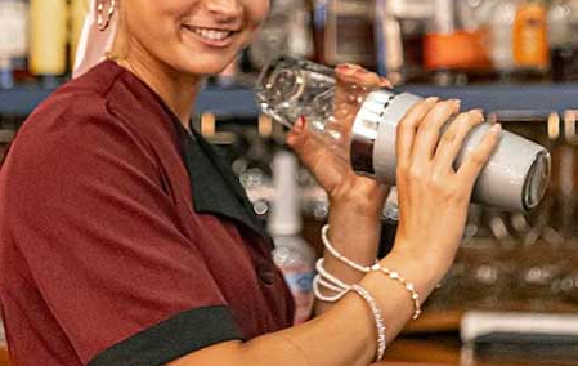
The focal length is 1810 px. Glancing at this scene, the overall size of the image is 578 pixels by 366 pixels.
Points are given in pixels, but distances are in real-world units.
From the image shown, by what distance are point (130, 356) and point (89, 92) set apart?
0.24 metres

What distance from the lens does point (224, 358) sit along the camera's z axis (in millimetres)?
1379

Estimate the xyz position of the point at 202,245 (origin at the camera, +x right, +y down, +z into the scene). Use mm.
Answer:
(-72, 52, 1510)

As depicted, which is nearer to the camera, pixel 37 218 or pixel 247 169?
pixel 37 218

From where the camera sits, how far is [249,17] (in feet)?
5.07

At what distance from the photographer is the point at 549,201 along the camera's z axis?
3.20m

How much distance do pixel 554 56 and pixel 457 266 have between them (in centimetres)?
48

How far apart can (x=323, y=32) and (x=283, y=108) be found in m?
1.26

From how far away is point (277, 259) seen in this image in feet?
9.51

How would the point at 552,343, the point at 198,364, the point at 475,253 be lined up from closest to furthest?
the point at 198,364
the point at 552,343
the point at 475,253

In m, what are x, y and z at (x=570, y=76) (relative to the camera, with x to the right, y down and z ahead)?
(0.46, -0.17, 2.93)

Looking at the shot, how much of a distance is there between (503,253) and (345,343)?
1.86 metres

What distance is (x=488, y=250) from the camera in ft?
10.7

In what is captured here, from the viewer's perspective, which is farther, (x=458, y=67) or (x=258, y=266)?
(x=458, y=67)

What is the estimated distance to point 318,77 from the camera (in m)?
1.77

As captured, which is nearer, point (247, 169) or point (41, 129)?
point (41, 129)

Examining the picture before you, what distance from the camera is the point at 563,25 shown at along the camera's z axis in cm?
290

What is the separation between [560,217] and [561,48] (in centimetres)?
38

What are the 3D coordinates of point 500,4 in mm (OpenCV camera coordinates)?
(343, -290, 2937)

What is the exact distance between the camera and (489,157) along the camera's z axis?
1486 mm

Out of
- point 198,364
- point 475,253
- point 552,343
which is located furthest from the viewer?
point 475,253

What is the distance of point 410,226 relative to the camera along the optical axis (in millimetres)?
1464

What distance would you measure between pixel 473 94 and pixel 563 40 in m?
0.20
